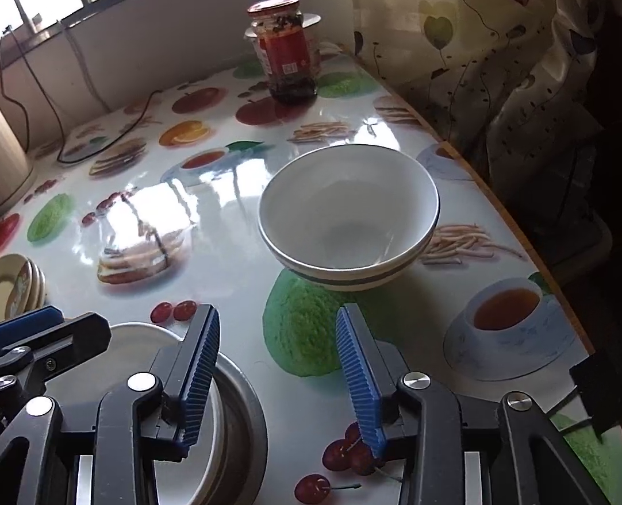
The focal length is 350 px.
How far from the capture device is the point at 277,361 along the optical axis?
215 millimetres

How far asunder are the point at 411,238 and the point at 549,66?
0.414 meters

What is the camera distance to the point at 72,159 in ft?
1.552

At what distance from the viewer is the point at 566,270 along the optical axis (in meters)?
0.568

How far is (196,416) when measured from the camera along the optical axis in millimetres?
77

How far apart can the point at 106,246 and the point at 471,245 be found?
330 millimetres

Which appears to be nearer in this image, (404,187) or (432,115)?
(404,187)

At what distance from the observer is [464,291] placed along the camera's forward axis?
221 millimetres

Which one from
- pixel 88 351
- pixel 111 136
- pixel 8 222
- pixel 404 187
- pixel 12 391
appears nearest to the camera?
pixel 12 391

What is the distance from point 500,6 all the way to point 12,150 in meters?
0.820

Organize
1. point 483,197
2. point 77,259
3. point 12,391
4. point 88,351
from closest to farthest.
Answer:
point 12,391
point 88,351
point 483,197
point 77,259

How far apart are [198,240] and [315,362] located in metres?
0.153

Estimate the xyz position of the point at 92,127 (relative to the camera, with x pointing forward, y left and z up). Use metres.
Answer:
(0.543, 0.408, 0.230)

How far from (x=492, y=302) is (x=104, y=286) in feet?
1.019

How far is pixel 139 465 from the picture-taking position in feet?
0.171

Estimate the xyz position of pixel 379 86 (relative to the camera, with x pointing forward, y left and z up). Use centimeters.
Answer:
(42.6, -9.5, 21.6)

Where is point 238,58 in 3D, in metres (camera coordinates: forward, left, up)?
(0.583, 0.131, 0.363)

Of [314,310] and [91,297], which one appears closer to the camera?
[314,310]

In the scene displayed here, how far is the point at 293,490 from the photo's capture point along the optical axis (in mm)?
161

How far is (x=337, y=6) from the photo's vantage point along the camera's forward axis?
0.543 metres

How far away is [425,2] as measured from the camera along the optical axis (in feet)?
1.282

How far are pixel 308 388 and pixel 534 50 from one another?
556 millimetres
